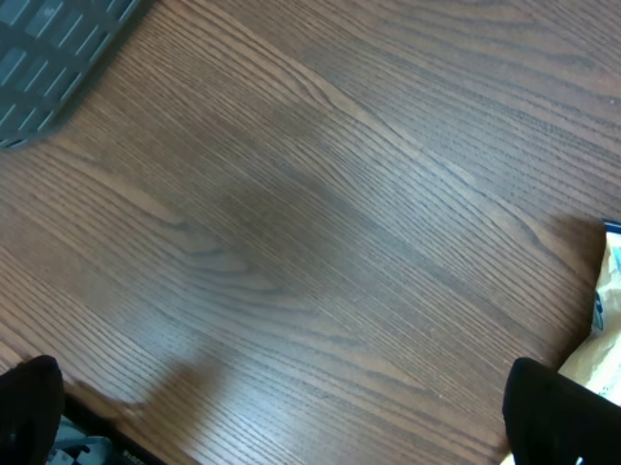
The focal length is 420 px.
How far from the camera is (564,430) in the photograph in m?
0.078

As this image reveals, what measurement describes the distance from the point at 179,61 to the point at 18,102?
0.420 ft

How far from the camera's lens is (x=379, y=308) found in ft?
1.178

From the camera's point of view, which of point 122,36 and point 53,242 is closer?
point 122,36

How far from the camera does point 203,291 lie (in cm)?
36.2

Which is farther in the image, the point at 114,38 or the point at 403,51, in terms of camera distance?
the point at 403,51

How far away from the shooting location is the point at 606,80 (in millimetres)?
334

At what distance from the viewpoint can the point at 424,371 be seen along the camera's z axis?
1.195ft

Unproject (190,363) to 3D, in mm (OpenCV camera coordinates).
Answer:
(-108, 118, 369)

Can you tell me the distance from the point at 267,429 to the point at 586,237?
1.022ft

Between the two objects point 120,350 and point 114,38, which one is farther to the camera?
point 120,350

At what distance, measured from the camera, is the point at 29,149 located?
351 mm

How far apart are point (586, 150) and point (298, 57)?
236 mm

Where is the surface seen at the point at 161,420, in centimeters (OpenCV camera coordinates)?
(-13.8, 17.4, 37.7)

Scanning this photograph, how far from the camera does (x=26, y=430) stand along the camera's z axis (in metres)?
0.079

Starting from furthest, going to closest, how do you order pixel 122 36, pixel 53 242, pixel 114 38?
pixel 53 242 > pixel 122 36 > pixel 114 38

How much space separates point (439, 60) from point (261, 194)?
6.88 inches

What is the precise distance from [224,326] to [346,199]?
0.499ft

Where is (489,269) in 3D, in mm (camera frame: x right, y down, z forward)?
(145, 30, 353)

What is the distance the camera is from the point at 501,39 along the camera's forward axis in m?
0.332

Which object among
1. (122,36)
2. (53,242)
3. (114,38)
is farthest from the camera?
(53,242)

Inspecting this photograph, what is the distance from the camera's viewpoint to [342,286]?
0.358 metres

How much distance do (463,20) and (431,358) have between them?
272mm
